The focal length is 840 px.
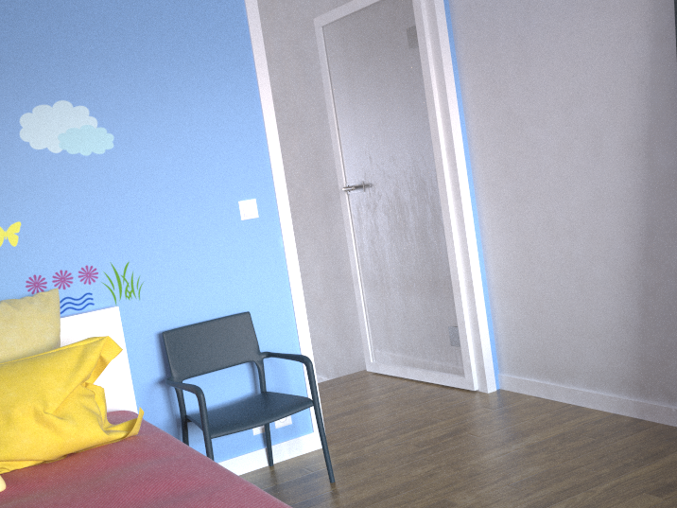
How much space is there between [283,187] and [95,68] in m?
0.90

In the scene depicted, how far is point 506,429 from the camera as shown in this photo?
3.57 metres

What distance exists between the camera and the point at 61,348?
102 inches

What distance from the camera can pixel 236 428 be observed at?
3.03 metres

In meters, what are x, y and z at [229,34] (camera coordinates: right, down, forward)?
(-0.45, -0.91, 3.47)

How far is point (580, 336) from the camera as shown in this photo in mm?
3667

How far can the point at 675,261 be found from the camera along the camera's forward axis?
3.17m

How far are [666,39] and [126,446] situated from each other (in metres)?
2.33

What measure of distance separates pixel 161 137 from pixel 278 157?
51 centimetres

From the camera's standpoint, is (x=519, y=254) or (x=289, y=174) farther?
(x=289, y=174)

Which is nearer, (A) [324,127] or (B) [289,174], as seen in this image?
(A) [324,127]

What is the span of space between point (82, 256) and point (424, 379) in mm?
2079

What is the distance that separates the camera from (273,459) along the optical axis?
3.56m

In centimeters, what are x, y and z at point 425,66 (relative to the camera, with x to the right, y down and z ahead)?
(42, -91, 407)

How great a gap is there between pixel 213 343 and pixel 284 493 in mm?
652

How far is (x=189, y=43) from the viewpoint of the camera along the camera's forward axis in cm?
339

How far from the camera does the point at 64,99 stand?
314 cm

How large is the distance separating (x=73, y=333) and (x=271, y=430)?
971 mm

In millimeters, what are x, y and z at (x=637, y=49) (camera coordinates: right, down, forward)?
(1117, -762, 3157)

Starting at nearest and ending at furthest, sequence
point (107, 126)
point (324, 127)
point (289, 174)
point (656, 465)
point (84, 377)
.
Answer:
point (84, 377) < point (656, 465) < point (107, 126) < point (324, 127) < point (289, 174)

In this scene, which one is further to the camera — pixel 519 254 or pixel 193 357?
pixel 519 254

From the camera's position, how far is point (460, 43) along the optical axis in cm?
401

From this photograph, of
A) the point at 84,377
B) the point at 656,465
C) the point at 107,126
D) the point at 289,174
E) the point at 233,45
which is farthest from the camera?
the point at 289,174
